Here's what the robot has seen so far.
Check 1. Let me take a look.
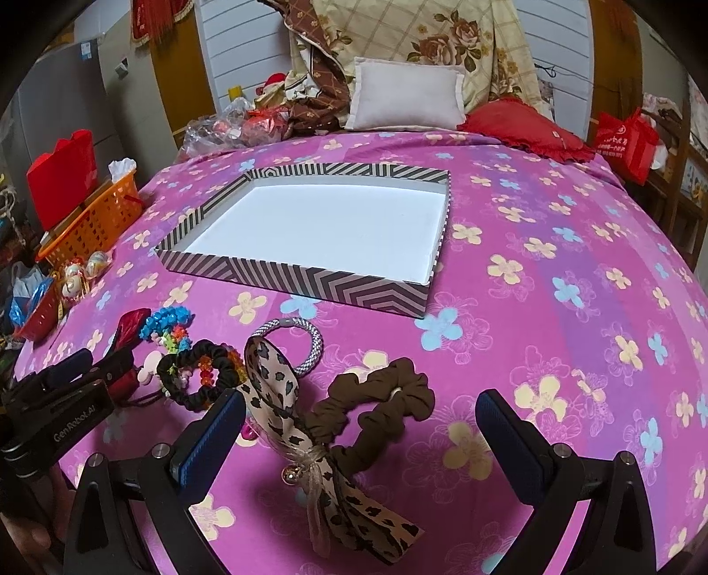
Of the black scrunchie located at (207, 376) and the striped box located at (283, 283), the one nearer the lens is the black scrunchie.
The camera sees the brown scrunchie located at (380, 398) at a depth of 6 in.
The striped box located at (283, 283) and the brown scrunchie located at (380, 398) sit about 5 in from each other.
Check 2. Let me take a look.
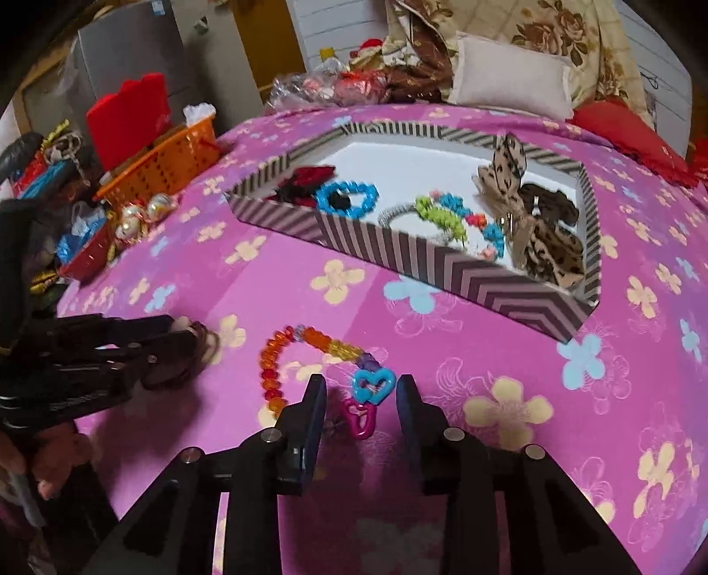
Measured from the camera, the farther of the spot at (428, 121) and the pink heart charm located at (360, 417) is the spot at (428, 121).
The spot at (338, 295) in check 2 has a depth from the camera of 7 in.
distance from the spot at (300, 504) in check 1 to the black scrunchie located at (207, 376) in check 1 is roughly 5 in
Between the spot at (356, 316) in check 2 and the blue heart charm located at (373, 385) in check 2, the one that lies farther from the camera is the spot at (356, 316) in check 2.
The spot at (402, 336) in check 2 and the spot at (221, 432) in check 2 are 5 in apart.
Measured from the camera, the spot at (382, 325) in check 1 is 8 in away.
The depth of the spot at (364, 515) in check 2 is 4 in.
